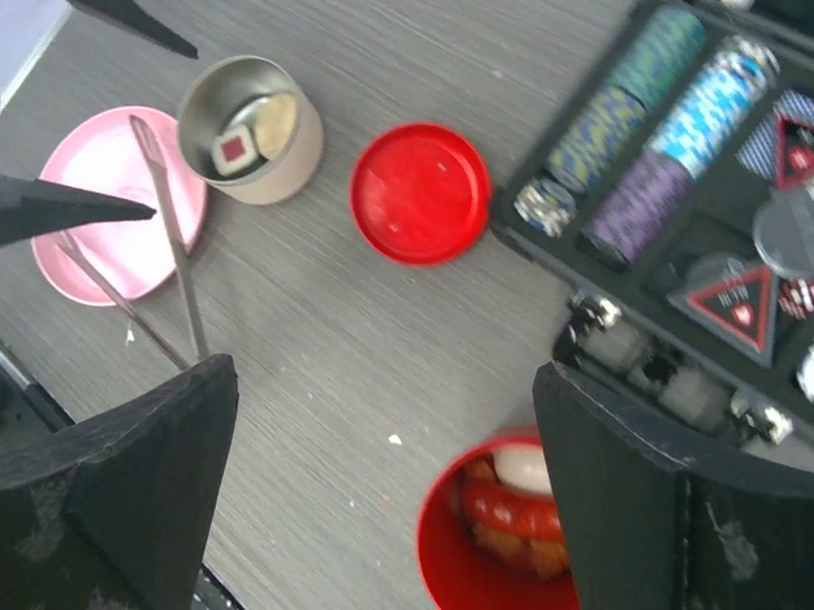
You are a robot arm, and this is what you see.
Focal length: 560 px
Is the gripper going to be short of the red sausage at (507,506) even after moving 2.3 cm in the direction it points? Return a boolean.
True
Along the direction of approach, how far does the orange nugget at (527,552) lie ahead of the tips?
About 3.3 cm
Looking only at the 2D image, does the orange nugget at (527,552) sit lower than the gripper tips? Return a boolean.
True
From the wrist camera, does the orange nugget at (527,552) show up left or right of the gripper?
Right
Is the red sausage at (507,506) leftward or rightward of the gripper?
Right
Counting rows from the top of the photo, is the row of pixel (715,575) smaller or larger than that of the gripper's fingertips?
Larger
